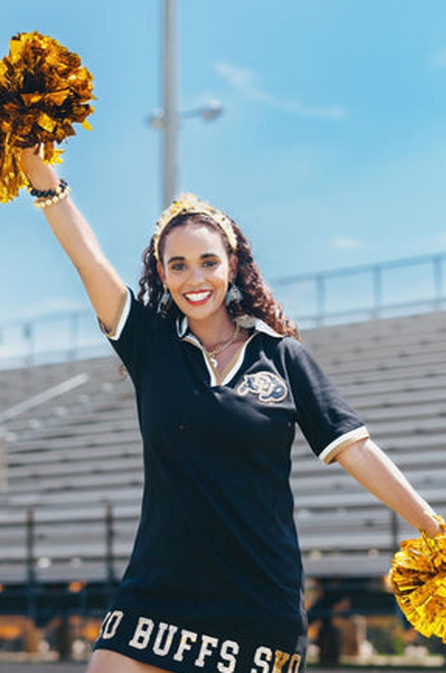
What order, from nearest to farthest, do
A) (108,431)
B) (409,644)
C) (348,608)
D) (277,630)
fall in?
1. (277,630)
2. (348,608)
3. (409,644)
4. (108,431)

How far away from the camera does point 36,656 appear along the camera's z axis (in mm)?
15768

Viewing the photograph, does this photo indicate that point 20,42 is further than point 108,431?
No

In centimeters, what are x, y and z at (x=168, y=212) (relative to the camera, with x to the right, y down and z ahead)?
(-13, -30, 331)

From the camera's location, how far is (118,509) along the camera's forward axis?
616 inches

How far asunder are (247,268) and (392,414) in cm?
1280

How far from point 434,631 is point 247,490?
0.58 metres

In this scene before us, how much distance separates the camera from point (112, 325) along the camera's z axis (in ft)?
10.4

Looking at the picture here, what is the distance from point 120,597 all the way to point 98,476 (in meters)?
14.0

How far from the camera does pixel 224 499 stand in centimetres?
296

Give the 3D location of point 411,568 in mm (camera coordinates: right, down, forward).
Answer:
(431, 530, 3175)

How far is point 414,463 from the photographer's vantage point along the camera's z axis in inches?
571

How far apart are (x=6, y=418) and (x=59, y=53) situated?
18135 mm

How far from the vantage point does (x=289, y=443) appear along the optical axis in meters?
3.09

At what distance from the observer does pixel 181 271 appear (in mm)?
3222

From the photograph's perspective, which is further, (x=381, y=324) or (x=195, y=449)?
(x=381, y=324)

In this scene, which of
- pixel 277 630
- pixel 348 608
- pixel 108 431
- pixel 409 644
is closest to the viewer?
pixel 277 630

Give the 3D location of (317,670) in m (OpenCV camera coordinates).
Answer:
(0.83, 2.93, 12.19)

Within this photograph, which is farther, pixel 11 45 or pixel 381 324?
pixel 381 324

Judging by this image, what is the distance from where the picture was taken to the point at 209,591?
2944 millimetres

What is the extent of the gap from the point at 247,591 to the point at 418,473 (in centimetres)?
1146

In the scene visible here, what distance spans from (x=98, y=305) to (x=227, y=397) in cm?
37

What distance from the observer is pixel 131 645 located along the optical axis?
2909mm
